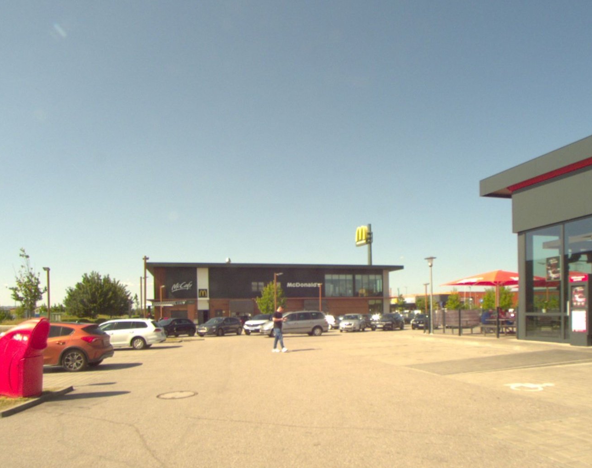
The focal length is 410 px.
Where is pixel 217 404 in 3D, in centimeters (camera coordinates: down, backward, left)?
(315, -729, 148)

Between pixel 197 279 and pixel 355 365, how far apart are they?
2114 inches

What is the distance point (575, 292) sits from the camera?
41.8ft

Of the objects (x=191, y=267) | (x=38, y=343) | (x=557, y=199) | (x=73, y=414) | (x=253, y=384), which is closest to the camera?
(x=73, y=414)

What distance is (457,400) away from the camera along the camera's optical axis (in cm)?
682

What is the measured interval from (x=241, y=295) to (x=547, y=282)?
5380 cm

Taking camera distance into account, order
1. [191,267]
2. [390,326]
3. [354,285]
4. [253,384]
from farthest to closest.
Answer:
[354,285] → [191,267] → [390,326] → [253,384]

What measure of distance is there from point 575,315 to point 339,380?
8.52 metres

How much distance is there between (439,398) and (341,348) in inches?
383

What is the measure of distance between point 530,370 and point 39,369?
417 inches

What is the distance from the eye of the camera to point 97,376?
11.5 meters

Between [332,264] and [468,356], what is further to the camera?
[332,264]

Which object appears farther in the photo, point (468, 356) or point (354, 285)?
point (354, 285)

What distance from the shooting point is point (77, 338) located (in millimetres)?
11746

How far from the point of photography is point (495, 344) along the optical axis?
47.8 ft

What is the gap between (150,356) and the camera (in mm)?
16556

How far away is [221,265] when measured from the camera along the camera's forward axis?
62.0 meters

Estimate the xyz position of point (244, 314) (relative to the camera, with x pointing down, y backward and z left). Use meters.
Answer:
(12.56, -62.97, 8.07)

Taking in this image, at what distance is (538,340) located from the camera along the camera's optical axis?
14.3 metres

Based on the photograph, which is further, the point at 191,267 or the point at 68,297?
the point at 191,267

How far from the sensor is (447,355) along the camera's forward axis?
518 inches

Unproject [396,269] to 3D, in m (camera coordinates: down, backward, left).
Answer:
(6.16, -70.48, -17.01)

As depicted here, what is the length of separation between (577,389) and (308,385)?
5.23m
